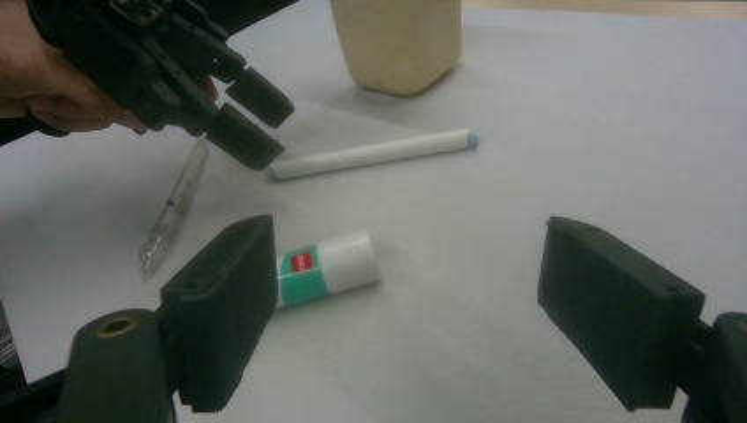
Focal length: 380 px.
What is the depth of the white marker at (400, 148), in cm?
26.0
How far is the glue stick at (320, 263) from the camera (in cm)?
17.5
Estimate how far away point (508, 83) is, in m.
0.31
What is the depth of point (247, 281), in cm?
7.9
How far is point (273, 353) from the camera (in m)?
0.18
